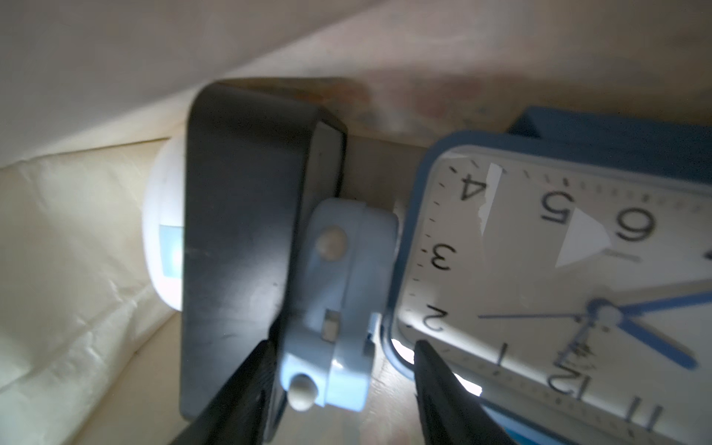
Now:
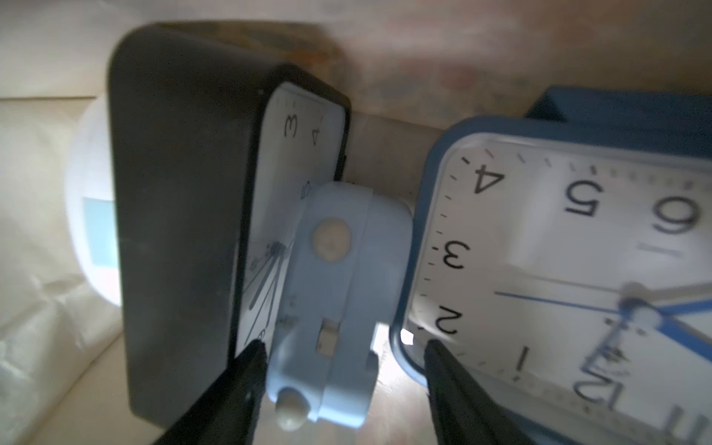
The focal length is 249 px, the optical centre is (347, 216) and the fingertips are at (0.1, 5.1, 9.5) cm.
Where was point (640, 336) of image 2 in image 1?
[605, 332]
